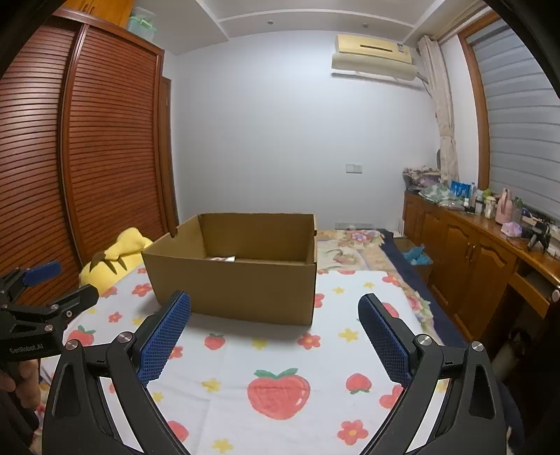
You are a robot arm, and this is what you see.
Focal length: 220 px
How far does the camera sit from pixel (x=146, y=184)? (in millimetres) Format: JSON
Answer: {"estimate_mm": 1111}
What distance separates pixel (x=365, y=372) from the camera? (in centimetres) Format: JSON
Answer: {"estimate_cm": 23.0}
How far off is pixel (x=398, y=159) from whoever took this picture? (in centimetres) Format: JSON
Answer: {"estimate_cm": 185.4}
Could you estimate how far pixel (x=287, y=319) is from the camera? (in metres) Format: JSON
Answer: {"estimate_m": 0.330}
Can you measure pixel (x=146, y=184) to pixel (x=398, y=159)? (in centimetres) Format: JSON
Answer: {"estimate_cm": 222.6}
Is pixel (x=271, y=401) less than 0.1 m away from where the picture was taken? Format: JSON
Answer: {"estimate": false}
